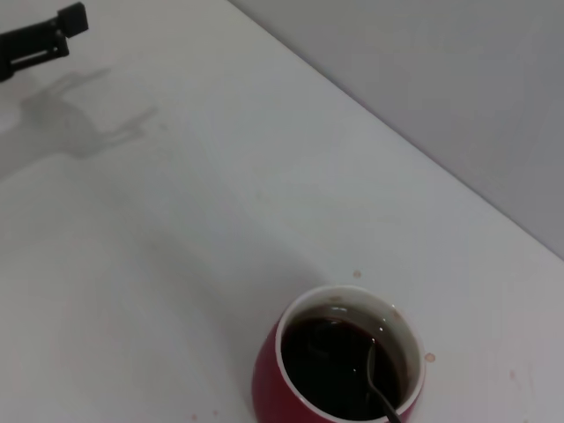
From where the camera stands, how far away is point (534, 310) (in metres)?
0.412

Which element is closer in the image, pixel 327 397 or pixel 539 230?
pixel 327 397

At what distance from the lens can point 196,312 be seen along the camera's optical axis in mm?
371

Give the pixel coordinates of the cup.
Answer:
(272, 388)

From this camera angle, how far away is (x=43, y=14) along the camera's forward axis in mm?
535

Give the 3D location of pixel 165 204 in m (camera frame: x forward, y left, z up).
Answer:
(0.421, 0.097, 0.007)

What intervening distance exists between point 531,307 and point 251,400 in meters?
0.227

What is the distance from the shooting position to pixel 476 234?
17.62 inches

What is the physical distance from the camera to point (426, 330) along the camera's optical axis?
1.276 feet

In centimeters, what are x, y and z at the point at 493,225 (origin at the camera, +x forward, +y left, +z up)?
(45.5, -17.5, -1.1)

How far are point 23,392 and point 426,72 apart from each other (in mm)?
360

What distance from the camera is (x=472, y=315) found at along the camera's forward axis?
40.2 cm

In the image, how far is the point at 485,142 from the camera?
16.64 inches

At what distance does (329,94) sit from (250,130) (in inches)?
3.81

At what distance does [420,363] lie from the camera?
0.926ft

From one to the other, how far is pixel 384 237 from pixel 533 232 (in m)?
0.125
